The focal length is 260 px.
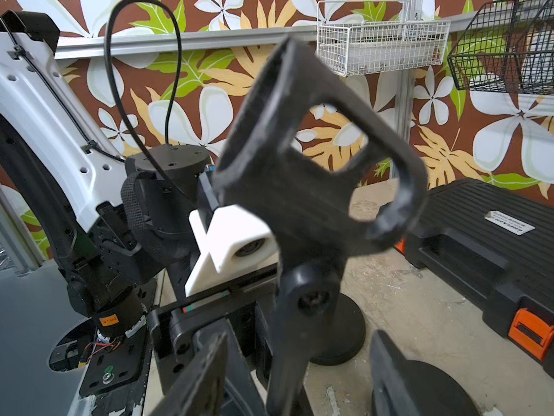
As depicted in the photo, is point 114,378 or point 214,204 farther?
point 114,378

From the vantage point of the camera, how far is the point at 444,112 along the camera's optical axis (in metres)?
0.650

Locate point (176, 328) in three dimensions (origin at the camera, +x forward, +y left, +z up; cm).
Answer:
(16.0, 5.9, -6.6)

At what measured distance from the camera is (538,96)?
0.448m

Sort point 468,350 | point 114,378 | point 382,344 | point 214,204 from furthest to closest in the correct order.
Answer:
point 114,378 → point 468,350 → point 214,204 → point 382,344

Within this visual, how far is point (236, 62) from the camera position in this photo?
2.001ft

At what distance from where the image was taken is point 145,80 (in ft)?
1.897

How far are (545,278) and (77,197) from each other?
559mm

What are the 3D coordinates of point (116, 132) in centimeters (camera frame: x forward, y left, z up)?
(60.5, 35.7, 15.9)

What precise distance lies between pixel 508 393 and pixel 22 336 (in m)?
0.718

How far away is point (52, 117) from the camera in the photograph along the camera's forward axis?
26.2 centimetres

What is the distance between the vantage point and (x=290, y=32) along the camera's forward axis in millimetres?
590

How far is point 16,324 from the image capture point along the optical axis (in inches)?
19.66

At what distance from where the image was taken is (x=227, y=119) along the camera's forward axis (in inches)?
25.90

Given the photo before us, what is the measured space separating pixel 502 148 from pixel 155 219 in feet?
2.245

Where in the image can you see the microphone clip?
(311, 192)

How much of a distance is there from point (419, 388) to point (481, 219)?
0.497 m

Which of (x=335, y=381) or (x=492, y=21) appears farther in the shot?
(x=492, y=21)
